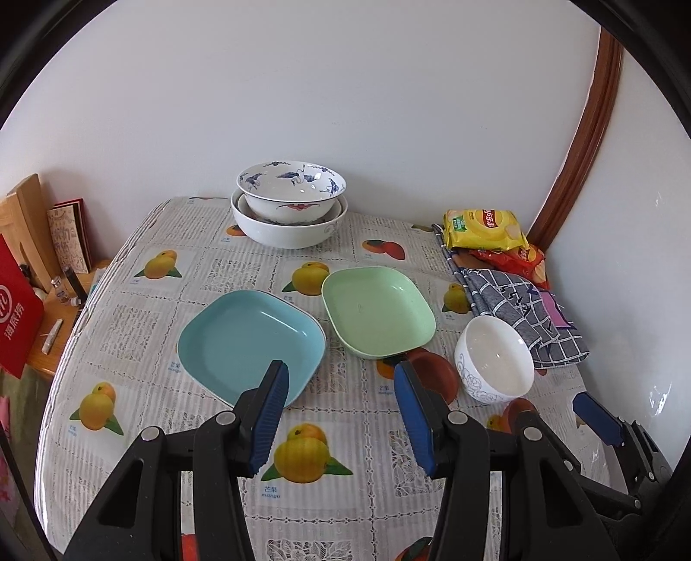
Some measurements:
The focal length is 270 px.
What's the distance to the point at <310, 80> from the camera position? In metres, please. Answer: About 0.362 metres
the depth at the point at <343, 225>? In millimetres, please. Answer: About 515 millimetres
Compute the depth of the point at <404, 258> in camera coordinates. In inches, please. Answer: About 18.8 inches
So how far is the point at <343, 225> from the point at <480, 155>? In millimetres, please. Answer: About 363 millimetres
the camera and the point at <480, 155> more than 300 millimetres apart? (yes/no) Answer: Yes
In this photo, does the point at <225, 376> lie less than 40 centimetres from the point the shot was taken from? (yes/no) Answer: Yes
